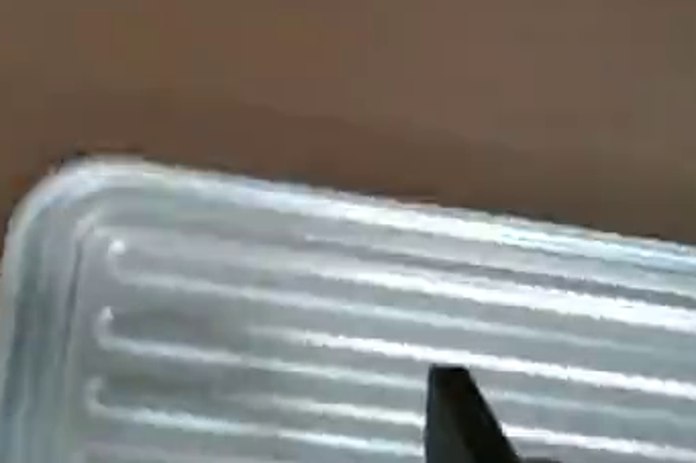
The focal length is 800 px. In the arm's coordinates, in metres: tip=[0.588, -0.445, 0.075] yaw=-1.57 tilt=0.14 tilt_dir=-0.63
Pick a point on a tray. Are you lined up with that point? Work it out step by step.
Tray: pixel (405, 335)
Where the gripper would land: (199, 294)
Offset right in the image ≈ 0.060 m
Offset up in the image ≈ -0.014 m
Image right, in the arm's axes = (cos(yaw), sin(yaw)) = (cos(-1.57), sin(-1.57)) = (0.001, -1.000)
Image up, in the arm's axes = (-sin(yaw), cos(yaw)) = (1.000, 0.001)
Move = offset right × image right + offset up × image up = 0.060 × (0.001, -1.000) + (-0.014) × (1.000, 0.001) = (-0.014, -0.060) m
Target = tip + move = (0.588, -0.445) + (-0.014, -0.060) = (0.574, -0.505) m
Distance to move = √((-0.014)² + (-0.060)²) = 0.062 m
Lined up (within 0.02 m)? 0.062 ≥ 0.02, so no
